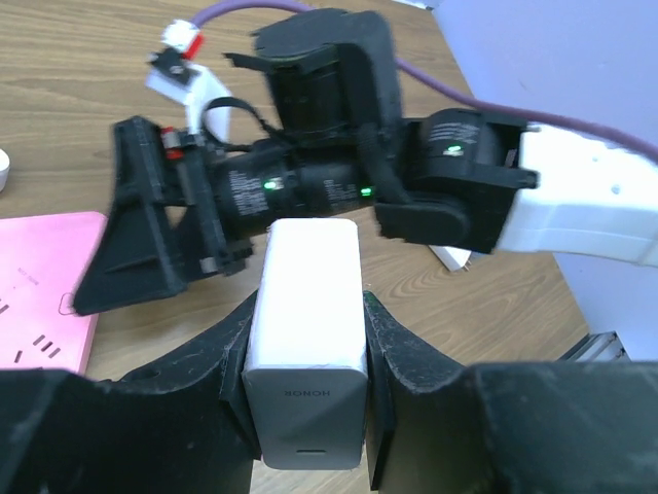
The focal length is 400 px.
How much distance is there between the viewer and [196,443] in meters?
0.064

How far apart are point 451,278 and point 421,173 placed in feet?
1.199

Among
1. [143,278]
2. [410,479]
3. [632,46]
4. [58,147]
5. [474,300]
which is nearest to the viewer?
[410,479]

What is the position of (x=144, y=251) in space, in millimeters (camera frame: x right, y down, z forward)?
(-108, -1, 230)

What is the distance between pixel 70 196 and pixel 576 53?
0.775 m

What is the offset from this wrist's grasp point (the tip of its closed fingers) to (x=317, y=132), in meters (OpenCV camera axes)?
(-0.002, -0.083, 0.074)

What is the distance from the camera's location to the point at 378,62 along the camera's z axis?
19.9 cm

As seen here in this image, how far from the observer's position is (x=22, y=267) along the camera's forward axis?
26.4cm

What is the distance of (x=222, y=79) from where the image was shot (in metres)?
0.465

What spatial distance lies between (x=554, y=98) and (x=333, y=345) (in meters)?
0.797

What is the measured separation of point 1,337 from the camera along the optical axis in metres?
0.251

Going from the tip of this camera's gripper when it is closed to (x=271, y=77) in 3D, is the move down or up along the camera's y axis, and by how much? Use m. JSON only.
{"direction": "up", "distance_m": 0.105}

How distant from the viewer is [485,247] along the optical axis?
0.240 meters

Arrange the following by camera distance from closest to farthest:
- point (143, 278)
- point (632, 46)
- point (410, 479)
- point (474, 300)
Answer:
point (410, 479)
point (143, 278)
point (474, 300)
point (632, 46)

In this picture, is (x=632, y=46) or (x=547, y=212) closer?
(x=547, y=212)

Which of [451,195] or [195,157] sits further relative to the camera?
[195,157]

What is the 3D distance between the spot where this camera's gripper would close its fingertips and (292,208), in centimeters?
11.3

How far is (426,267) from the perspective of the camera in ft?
1.757

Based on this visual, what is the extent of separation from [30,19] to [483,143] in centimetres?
42.0

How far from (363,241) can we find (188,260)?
0.876ft

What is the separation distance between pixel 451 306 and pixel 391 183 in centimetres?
35.8

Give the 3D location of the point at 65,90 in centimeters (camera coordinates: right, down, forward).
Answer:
(-24.2, -14.8, 36.1)

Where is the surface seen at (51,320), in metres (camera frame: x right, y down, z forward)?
(-0.186, 0.045, 0.264)

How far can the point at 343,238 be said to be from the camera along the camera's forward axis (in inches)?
4.63

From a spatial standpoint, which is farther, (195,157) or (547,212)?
(195,157)

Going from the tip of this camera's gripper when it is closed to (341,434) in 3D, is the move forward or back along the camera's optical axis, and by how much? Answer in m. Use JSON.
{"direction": "back", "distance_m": 0.044}

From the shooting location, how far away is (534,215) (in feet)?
0.717
